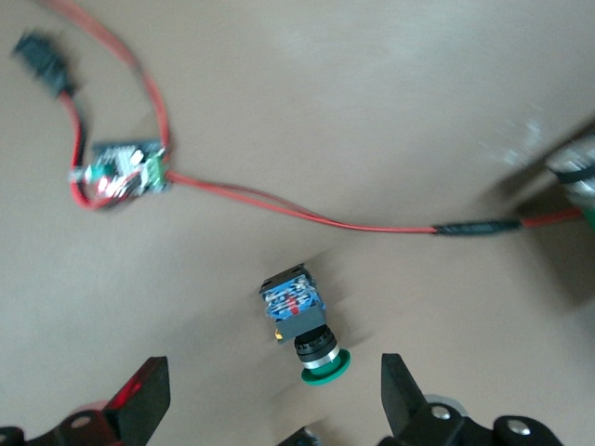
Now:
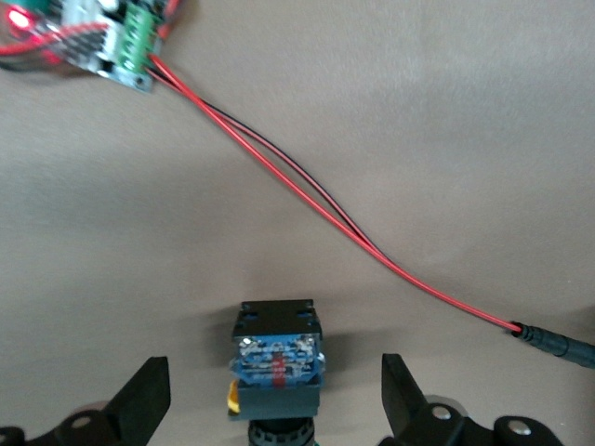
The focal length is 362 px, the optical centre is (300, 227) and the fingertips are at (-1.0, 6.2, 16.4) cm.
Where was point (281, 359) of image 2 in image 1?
[290, 297]
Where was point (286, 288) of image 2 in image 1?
[284, 261]
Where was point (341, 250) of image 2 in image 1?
[306, 228]
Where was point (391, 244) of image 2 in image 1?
[333, 212]
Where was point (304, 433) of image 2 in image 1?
[325, 337]
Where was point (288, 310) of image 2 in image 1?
[288, 272]
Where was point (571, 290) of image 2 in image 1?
[459, 191]
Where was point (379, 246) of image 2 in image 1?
[326, 215]
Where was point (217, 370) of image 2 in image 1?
[262, 319]
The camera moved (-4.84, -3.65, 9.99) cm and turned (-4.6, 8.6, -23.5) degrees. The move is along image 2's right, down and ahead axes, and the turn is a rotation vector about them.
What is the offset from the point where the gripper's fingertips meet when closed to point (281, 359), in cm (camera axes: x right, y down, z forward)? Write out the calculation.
Same point in image 1: (290, 297)
Lens distortion: small
Corrected for the turn = (290, 297) rotated by (4.6, -8.6, 23.5) degrees = (215, 248)
Disparity in y = 248 - 359 = -111 px
Pixels from centre = 248 - 227 = 21 px
Depth = (focal length * move down - pixels from centre * move ahead) / disparity = (362 * (-3.65) - 21 * 9.99) / (-111) = (-1321.3 - 209.79) / (-111) = -1531.09 / (-111) = 13.8 cm
Right of the camera = (x - centre x) * depth / focal length = (281 - 300) * 13.8 / 362 = -0.7 cm
Down from the camera = (y - centre y) * depth / focal length = (359 - 227) * 13.8 / 362 = 5.0 cm
From the fingertips = (right, down, depth) - fingertips = (-0.7, 5.0, 13.8) - (-1.0, 6.2, 16.4) = (0.3, -1.2, -2.6) cm
Between the fingers? maybe
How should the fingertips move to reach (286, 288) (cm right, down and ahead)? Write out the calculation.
Same point in image 1: (284, 261)
Lens distortion: small
Corrected for the turn = (284, 261) rotated by (4.6, -8.6, 23.5) degrees = (224, 213)
Disparity in y = 213 - 288 = -75 px
Pixels from centre = 213 - 227 = -14 px
Depth = (focal length * move down - pixels from centre * move ahead) / disparity = (362 * (-3.65) - (-14) * 9.99) / (-75) = (-1321.3 - (-139.86)) / (-75) = -1181.44 / (-75) = 15.8 cm
Right of the camera = (x - centre x) * depth / focal length = (286 - 300) * 15.8 / 362 = -0.6 cm
Down from the camera = (y - centre y) * depth / focal length = (288 - 227) * 15.8 / 362 = 2.7 cm
From the fingertips = (right, down, depth) - fingertips = (-0.6, 2.7, 15.8) - (-1.0, 6.2, 16.4) = (0.4, -3.5, -0.6) cm
Between the fingers? no
